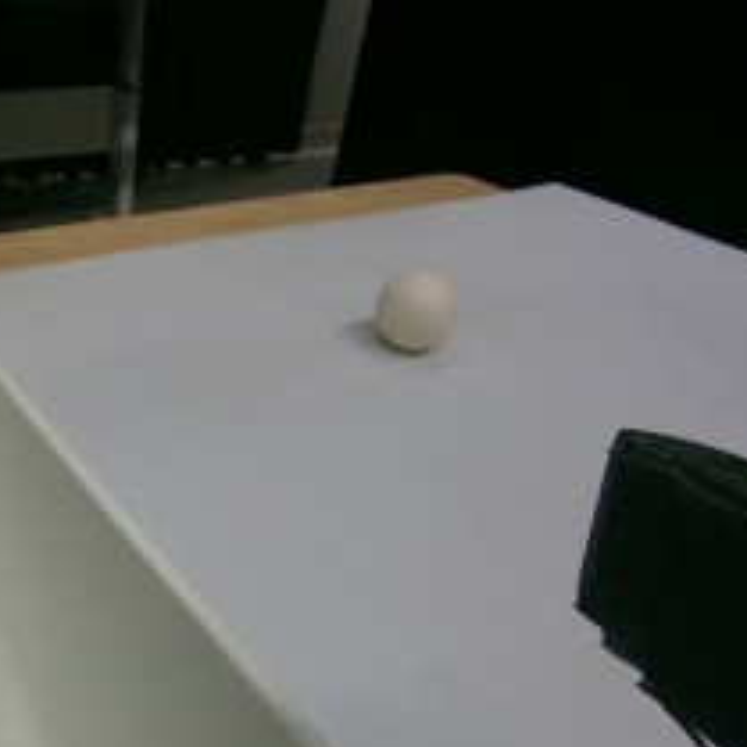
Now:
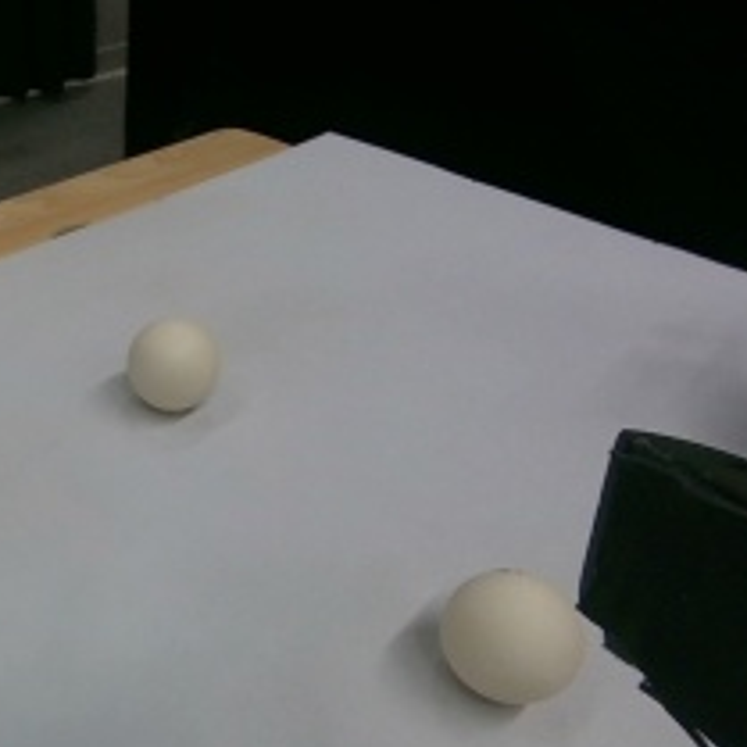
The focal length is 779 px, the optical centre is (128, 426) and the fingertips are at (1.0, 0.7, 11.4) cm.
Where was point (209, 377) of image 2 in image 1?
[446, 325]
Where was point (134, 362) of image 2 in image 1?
[383, 302]
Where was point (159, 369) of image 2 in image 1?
[406, 309]
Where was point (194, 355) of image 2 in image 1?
[439, 302]
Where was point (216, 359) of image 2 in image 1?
[454, 312]
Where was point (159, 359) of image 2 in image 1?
[407, 300]
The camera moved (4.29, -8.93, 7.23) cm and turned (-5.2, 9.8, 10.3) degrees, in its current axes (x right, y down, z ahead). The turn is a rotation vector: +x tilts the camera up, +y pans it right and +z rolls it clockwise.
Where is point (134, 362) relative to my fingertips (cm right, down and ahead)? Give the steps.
In image 1: (383, 302)
Lens distortion: small
Without the rotation = (383, 302) rotated by (5.2, -9.8, -10.3) degrees = (215, 203)
Shift in y = 203 - 362 = -159 px
Pixels from centre = 203 - 426 = -223 px
Depth = (focal length * move down - pixels from centre * move ahead) / shift = (779 * (-8.93) - (-223) * 7.23) / (-159) = (-6956.47 - (-1612.29)) / (-159) = -5344.18 / (-159) = 33.6 cm
Right of the camera = (x - centre x) * depth / focal length = (134 - 128) * 33.6 / 779 = 0.3 cm
Down from the camera = (y - centre y) * depth / focal length = (362 - 426) * 33.6 / 779 = -2.8 cm
From the fingertips = (right, down, depth) - fingertips = (0.3, -2.8, 33.6) - (1.0, 0.7, 11.4) = (-0.7, -3.5, 22.2) cm
Between the fingers? no
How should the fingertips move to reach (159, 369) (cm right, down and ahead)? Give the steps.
In image 1: (406, 309)
Lens distortion: small
Without the rotation = (406, 309) rotated by (5.2, -9.8, -10.3) degrees = (237, 207)
Shift in y = 207 - 369 = -162 px
Pixels from centre = 207 - 426 = -219 px
Depth = (focal length * move down - pixels from centre * move ahead) / shift = (779 * (-8.93) - (-219) * 7.23) / (-162) = (-6956.47 - (-1583.37)) / (-162) = -5373.1 / (-162) = 33.2 cm
Right of the camera = (x - centre x) * depth / focal length = (159 - 128) * 33.2 / 779 = 1.3 cm
Down from the camera = (y - centre y) * depth / focal length = (369 - 426) * 33.2 / 779 = -2.4 cm
From the fingertips = (right, down, depth) - fingertips = (1.3, -2.4, 33.2) - (1.0, 0.7, 11.4) = (0.3, -3.1, 21.8) cm
Between the fingers? no
